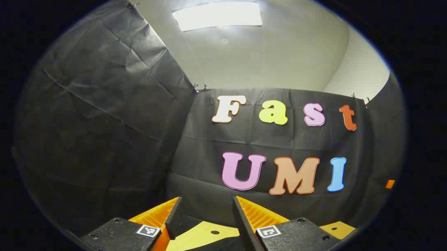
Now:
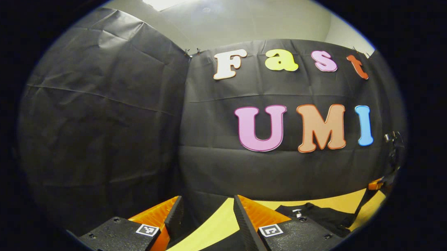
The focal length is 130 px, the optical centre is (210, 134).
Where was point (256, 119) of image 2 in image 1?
[238, 164]
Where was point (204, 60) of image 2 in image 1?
[207, 99]
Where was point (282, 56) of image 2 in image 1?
[276, 108]
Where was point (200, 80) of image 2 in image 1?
[200, 118]
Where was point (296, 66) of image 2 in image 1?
[286, 119]
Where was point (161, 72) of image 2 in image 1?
[170, 106]
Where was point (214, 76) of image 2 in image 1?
[213, 118]
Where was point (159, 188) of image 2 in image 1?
[145, 204]
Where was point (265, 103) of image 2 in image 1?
[249, 151]
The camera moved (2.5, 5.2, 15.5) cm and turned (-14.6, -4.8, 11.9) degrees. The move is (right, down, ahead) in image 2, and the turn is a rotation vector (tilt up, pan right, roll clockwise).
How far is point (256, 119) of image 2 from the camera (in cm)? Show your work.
Same point in image 1: (238, 164)
Lens distortion: too large to triangulate
Estimated depth ≈ 74.4 cm
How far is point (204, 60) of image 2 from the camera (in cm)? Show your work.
Same point in image 1: (207, 99)
Lens distortion: too large to triangulate
Estimated depth ≈ 103.3 cm
